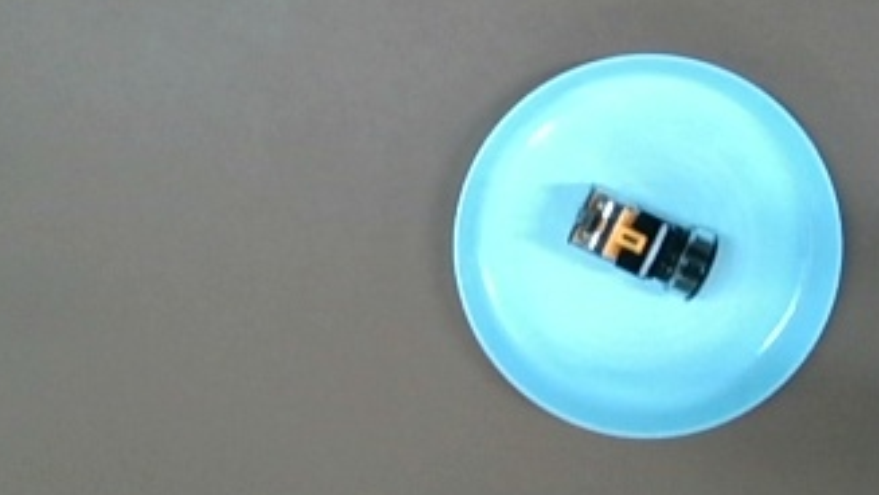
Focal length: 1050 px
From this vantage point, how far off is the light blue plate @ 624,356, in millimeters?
521 millimeters
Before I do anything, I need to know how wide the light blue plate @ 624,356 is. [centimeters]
18.5 centimeters
